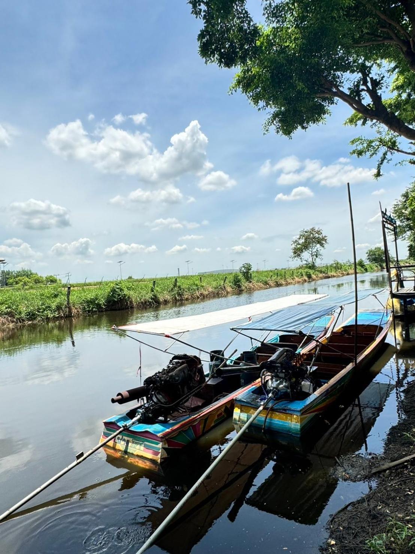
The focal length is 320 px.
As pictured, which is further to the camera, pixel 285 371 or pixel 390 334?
pixel 390 334

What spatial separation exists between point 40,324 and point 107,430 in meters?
16.6

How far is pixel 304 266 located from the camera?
5228 centimetres

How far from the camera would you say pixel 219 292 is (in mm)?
31219

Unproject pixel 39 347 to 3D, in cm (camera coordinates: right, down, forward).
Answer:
(-714, 302, 1383)

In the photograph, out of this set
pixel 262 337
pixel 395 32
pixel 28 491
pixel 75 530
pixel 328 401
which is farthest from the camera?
pixel 262 337

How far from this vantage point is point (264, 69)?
9289 millimetres

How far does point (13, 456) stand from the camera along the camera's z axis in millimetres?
5738

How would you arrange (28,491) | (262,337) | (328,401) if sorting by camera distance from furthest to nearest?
(262,337)
(328,401)
(28,491)

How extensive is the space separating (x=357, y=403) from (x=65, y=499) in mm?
5581

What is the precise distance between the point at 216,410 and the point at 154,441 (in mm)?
1364

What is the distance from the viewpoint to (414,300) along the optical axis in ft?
47.4

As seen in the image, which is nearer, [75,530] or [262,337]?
[75,530]

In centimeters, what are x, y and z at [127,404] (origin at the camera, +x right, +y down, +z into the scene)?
(-184, 295, 750)

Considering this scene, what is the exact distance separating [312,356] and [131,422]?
16.2 feet

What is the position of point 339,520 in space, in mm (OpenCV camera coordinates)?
(1378, 2545, 3396)

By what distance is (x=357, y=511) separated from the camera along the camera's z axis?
339 cm

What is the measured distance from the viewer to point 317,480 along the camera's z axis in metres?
4.29

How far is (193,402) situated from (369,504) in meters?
3.64

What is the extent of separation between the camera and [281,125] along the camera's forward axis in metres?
10.3

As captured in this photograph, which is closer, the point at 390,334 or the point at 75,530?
the point at 75,530

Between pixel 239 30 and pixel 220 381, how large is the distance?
8.75 metres

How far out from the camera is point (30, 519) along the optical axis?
160 inches
